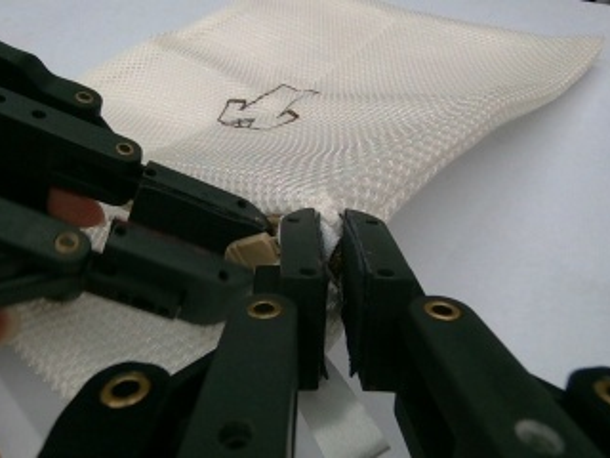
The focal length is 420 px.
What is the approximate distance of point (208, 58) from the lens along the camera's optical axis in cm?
32.5

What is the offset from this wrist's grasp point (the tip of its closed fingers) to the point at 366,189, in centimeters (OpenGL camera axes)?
(1.4, 1.9, -1.9)

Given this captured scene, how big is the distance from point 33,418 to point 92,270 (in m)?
0.10

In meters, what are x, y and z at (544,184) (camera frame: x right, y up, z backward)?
(0.126, 0.024, -0.221)

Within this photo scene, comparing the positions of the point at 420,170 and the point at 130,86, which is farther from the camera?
the point at 130,86

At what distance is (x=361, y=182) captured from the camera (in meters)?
0.13

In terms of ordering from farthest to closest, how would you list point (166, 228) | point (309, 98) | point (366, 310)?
point (309, 98)
point (166, 228)
point (366, 310)

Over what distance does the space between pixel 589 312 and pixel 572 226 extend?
0.05 meters

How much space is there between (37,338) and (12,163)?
0.267 ft

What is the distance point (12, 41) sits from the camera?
373 mm

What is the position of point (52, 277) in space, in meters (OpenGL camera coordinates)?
(-0.061, -0.012, -0.098)

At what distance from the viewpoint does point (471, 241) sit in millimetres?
198

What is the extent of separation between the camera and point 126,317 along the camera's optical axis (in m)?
0.16

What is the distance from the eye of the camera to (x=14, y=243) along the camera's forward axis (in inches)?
3.59

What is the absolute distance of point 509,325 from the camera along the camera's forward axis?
0.17 metres

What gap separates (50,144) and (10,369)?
10.9 cm

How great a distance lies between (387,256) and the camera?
0.08 metres

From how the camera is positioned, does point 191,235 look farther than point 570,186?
No

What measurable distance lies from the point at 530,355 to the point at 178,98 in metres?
0.26

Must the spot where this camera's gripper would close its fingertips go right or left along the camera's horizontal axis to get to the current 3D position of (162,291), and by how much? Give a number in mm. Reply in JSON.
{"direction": "left", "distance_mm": 38}

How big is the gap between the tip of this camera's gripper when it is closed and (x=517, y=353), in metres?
0.10

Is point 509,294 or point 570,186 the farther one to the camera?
point 570,186

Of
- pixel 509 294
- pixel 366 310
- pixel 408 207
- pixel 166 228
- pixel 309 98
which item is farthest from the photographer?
pixel 309 98

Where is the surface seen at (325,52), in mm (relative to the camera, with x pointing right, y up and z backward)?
(15, 137, -321)

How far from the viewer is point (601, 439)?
50 millimetres

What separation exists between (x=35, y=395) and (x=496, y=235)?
0.690 ft

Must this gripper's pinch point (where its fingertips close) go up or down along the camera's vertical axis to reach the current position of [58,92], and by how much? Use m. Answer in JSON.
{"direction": "up", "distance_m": 0.043}
